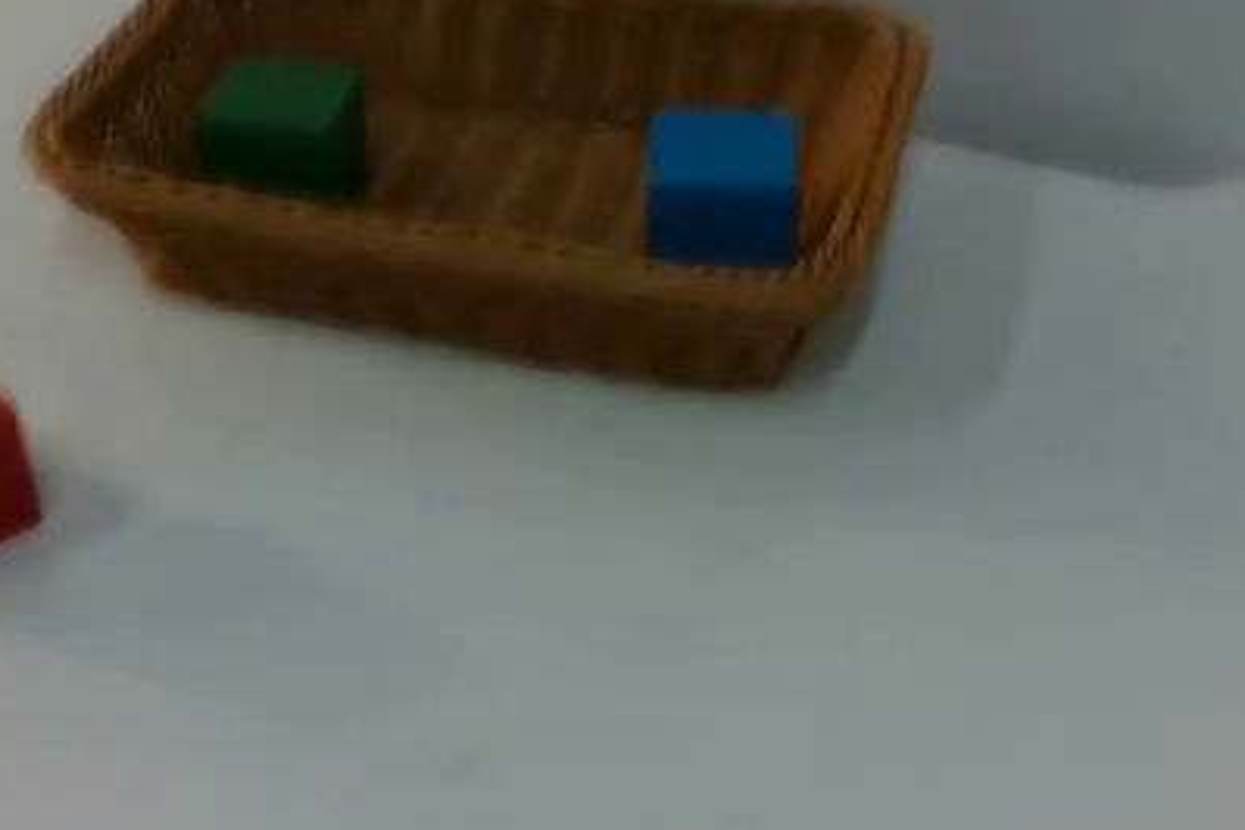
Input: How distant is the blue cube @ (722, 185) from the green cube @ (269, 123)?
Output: ~16.0 centimetres
